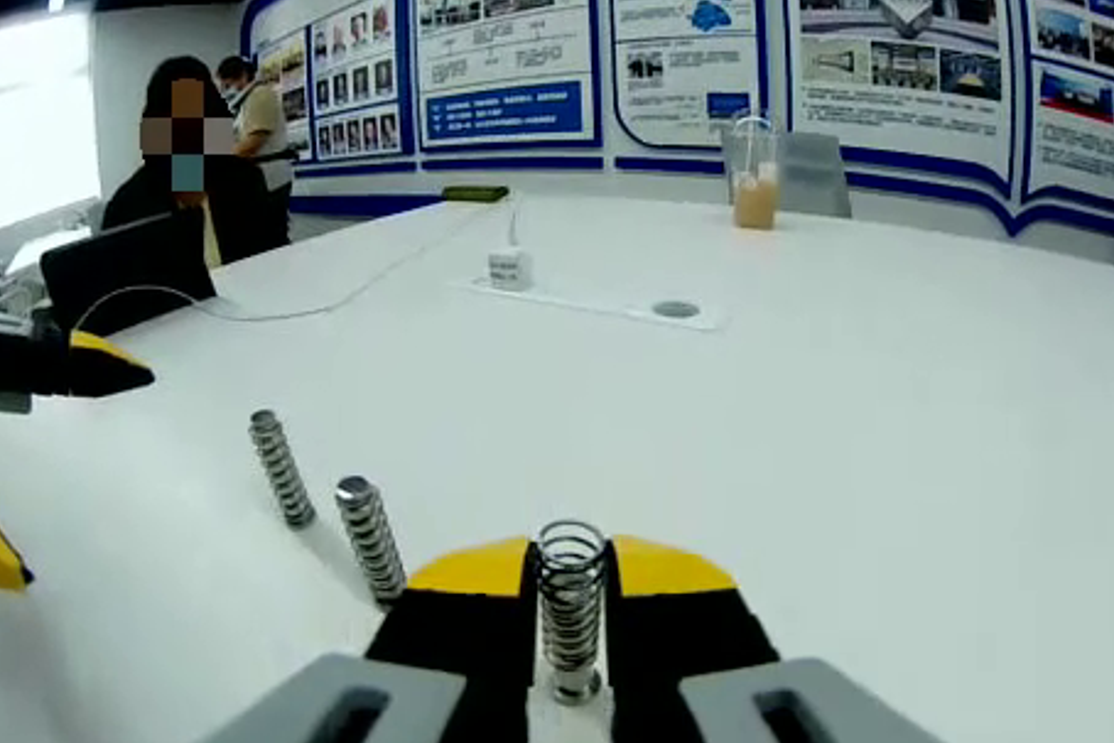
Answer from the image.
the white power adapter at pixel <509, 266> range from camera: 49.7 centimeters
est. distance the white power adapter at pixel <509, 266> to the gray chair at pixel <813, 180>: 140.8 centimeters
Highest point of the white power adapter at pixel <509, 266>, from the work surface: 3.7 centimeters
